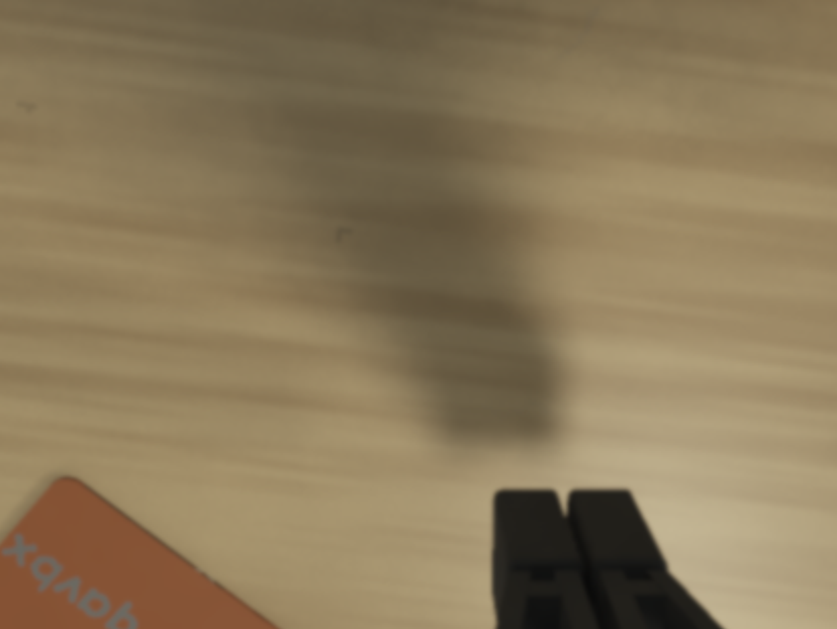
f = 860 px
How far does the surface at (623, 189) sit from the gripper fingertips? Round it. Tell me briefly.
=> 5 centimeters.
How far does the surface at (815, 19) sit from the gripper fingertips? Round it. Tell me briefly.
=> 8 centimeters.
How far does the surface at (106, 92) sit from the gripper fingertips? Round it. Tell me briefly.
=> 9 centimeters.
